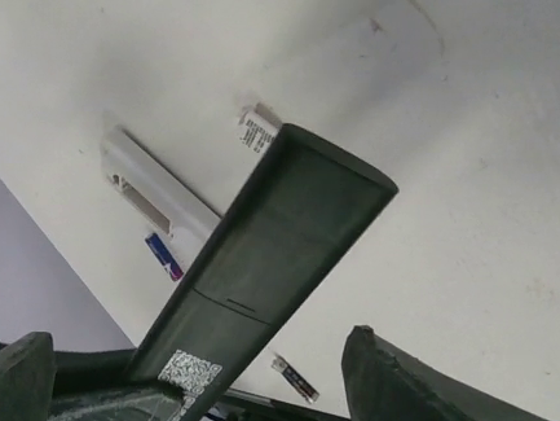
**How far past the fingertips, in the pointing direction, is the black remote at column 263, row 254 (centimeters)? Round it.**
3

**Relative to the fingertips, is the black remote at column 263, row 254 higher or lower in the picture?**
higher

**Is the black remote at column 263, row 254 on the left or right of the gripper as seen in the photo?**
right

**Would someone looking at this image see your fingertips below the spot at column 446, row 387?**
no

